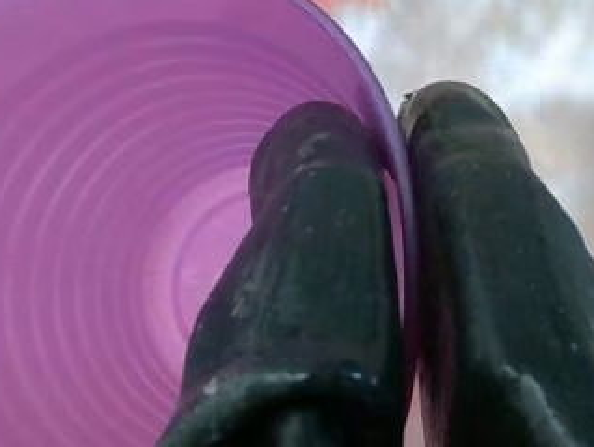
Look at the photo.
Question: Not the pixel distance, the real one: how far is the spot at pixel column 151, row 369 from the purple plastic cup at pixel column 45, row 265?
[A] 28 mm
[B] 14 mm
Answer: [A] 28 mm

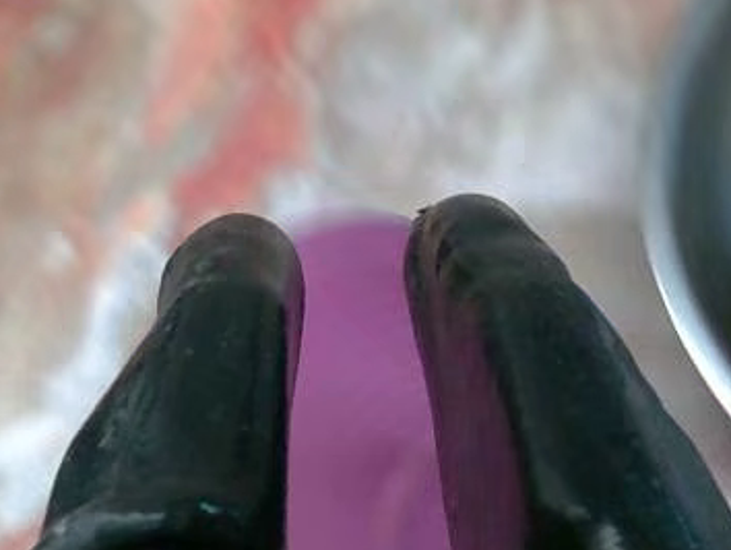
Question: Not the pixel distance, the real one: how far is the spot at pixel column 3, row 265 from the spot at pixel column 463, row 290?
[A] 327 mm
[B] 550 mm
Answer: [A] 327 mm

